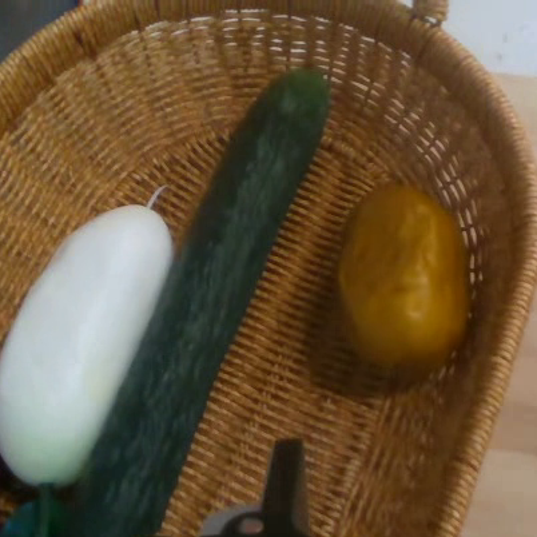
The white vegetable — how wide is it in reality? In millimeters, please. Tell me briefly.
Around 50 millimeters across.
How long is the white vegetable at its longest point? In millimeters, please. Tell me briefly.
Best guess, 128 millimeters.
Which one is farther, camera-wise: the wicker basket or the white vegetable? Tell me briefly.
The wicker basket, it's more distant.
